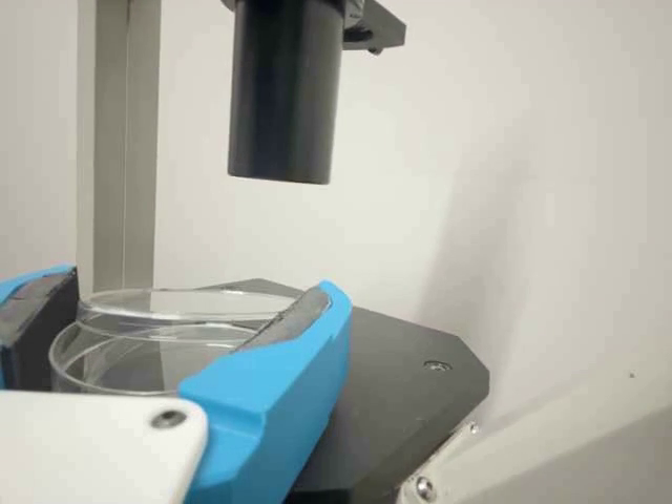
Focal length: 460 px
Farther one, the point at (574,335) or the point at (59,125)?
1: the point at (574,335) 2: the point at (59,125)
Answer: 2: the point at (59,125)
What's the distance from my viewpoint to the point at (93,35)?
1: 9.3 cm 2: 15.1 cm 3: 5.7 cm 4: 24.6 cm
Answer: 4: 24.6 cm
Along the viewing direction, how far away is the point at (423,71)?
1: 76.2 cm 2: 36.6 cm
Answer: 2: 36.6 cm
distance from camera to the point at (354,129)?
1: 40.3 cm 2: 81.8 cm
Answer: 1: 40.3 cm
